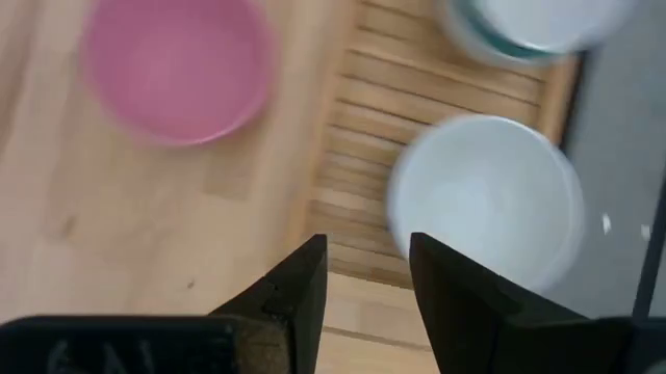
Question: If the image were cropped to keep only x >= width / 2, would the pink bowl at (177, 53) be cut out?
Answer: yes

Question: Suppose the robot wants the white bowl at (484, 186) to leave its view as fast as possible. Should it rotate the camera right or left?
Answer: left

